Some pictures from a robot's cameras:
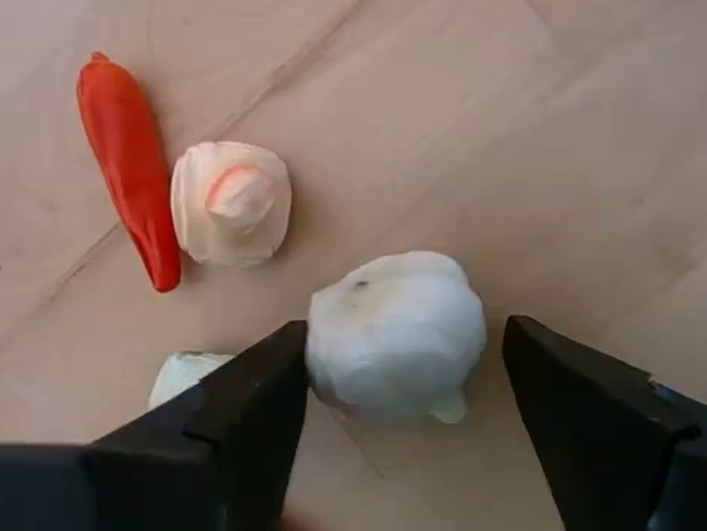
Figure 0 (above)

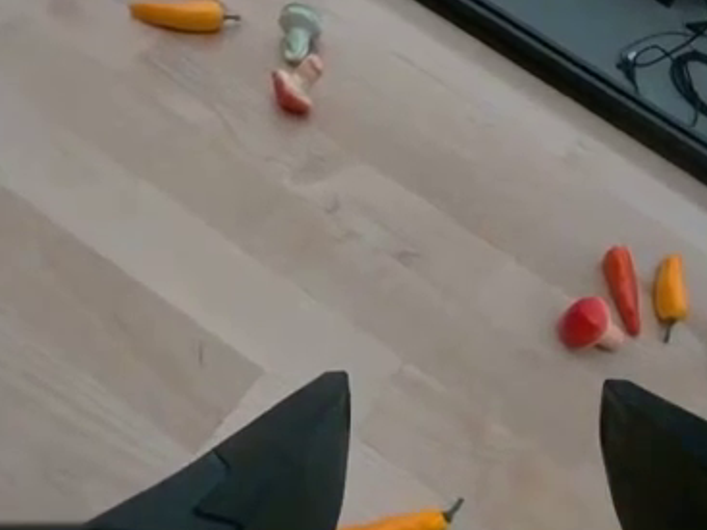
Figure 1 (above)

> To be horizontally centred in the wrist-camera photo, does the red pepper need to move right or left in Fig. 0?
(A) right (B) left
(A)
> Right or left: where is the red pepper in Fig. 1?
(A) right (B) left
(A)
